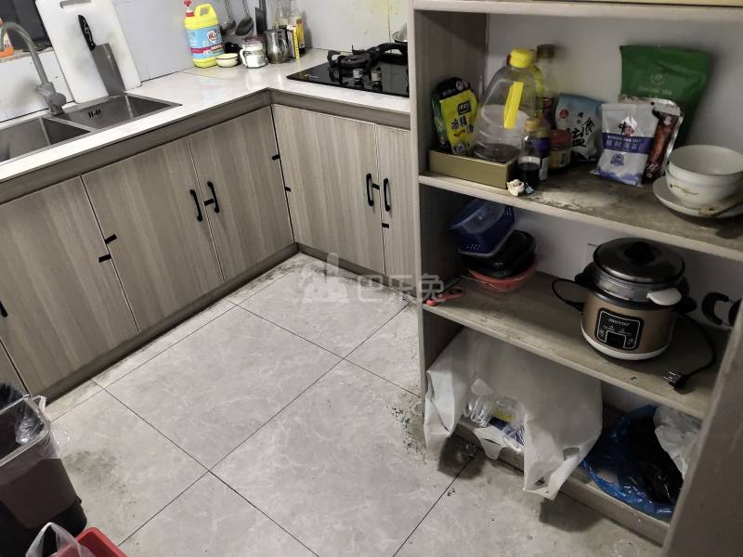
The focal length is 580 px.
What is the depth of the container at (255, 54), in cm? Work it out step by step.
Endpoints: (253, 37), (253, 68)
True span: about 14.2 cm
Apparent span = 68 - 37 = 31 px
Distance = focal length * true span / apparent span = 580 * 14.2 / 31 = 265.7 cm
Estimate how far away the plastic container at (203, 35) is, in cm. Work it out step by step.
Endpoints: (197, 4), (211, 67)
True span: about 29.5 cm
Apparent span = sqrt((211 - 197)^2 + (67 - 4)^2) = 65 px
Distance = focal length * true span / apparent span = 580 * 29.5 / 65 = 263.2 cm
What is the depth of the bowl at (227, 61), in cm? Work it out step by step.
Endpoints: (215, 60), (239, 60)
True span: about 11.0 cm
Apparent span = 239 - 215 = 24 px
Distance = focal length * true span / apparent span = 580 * 11.0 / 24 = 265.8 cm
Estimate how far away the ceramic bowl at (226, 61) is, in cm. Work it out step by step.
Endpoints: (215, 60), (239, 60)
True span: about 11.0 cm
Apparent span = 239 - 215 = 24 px
Distance = focal length * true span / apparent span = 580 * 11.0 / 24 = 265.8 cm
